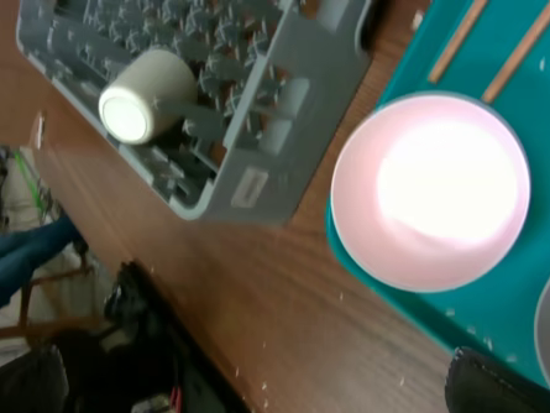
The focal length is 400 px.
estimated depth of the pale-pink plate (millimetres): 267
true width of the pale-pink plate (millimetres): 118
